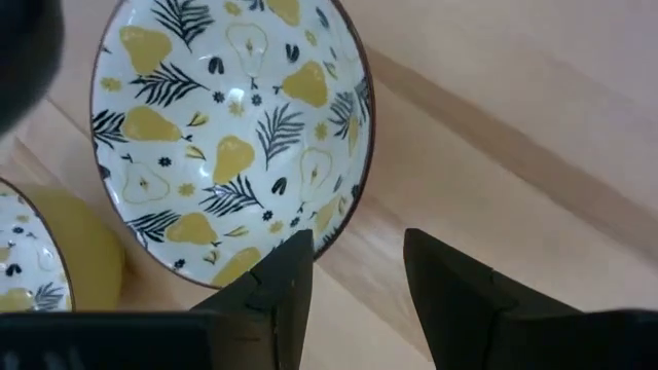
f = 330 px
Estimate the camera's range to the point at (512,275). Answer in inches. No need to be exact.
about 6 in
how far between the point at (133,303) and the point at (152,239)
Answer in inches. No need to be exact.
about 4 in
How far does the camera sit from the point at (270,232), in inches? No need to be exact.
about 6 in
